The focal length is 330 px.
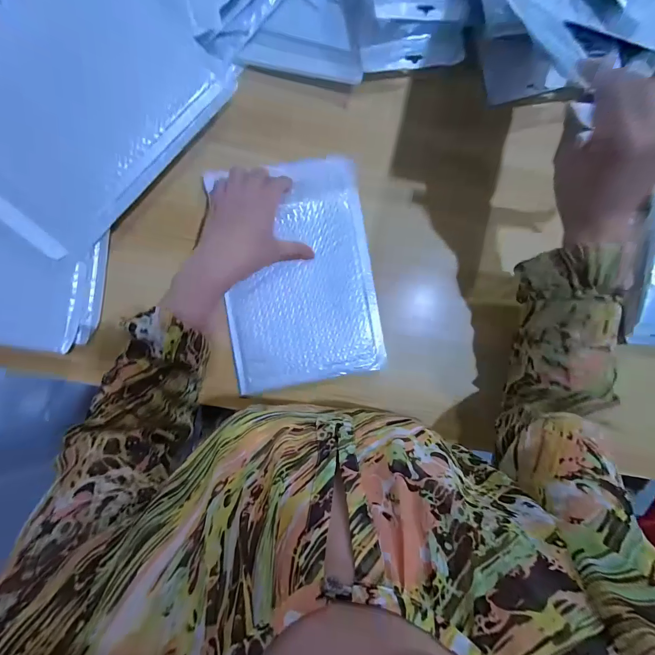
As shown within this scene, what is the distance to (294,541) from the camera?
18.0 cm

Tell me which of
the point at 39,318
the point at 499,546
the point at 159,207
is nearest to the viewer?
the point at 499,546

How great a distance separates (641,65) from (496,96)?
17.7 cm

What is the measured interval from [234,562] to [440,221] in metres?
0.475

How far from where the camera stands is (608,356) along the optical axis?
0.311m

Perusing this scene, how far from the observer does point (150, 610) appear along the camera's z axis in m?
0.157

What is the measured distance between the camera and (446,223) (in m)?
0.485

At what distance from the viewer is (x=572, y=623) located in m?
0.161

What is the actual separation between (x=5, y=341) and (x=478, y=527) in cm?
65.0

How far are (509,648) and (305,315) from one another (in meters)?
0.314

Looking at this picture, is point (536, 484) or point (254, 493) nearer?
point (254, 493)

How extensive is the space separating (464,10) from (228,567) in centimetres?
56.3

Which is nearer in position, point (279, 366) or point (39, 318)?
point (279, 366)

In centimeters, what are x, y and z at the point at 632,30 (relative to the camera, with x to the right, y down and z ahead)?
(36.0, -34.9, 37.6)

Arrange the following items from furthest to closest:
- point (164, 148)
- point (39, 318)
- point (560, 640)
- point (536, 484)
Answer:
point (39, 318)
point (164, 148)
point (536, 484)
point (560, 640)

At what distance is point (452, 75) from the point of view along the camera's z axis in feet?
1.409

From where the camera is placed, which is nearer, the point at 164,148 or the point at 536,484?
the point at 536,484

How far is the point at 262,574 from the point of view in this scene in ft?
0.529

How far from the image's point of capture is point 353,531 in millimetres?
183

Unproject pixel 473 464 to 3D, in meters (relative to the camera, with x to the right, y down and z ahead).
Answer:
(0.130, 0.122, 0.294)

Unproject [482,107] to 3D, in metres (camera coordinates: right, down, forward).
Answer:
(0.205, -0.290, 0.425)

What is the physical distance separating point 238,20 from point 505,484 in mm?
531

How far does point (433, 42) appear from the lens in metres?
0.382
